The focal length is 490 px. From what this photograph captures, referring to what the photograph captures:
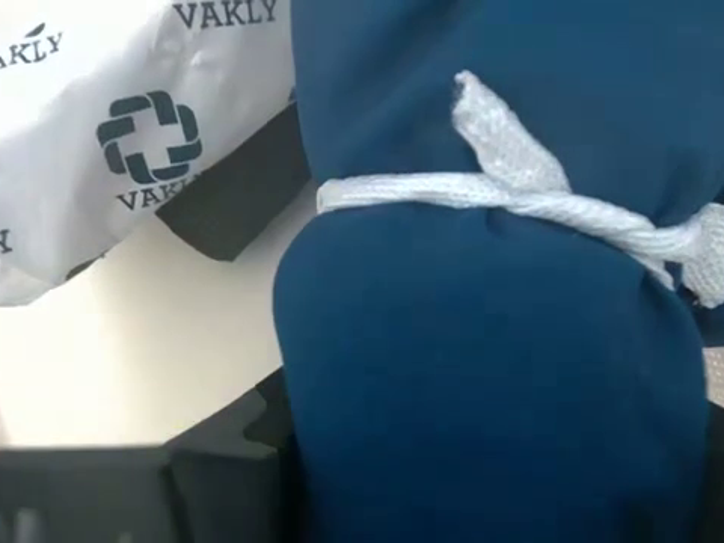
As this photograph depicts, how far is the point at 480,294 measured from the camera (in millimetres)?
66

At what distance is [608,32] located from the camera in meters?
0.069

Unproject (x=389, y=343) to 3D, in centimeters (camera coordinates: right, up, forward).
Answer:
(0.4, -1.0, 6.6)

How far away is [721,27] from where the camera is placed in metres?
0.070

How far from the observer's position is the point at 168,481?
3.7 cm

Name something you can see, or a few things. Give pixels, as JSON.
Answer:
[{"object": "white band", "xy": [509, 198]}]

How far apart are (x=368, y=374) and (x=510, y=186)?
0.034 meters

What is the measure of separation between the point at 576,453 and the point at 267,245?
14.2cm

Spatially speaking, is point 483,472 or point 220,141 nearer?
point 483,472

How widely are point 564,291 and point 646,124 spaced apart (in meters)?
0.028

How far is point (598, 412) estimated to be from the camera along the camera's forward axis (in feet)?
0.202

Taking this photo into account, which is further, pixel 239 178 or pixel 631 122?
pixel 239 178

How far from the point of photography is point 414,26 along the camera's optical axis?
72 millimetres

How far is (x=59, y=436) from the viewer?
18.5 centimetres

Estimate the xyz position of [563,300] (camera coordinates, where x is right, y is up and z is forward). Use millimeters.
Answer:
(28, -4, 66)

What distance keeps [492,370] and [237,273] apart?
0.136 m

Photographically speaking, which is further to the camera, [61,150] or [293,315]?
[61,150]

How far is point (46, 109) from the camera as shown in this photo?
0.099 meters
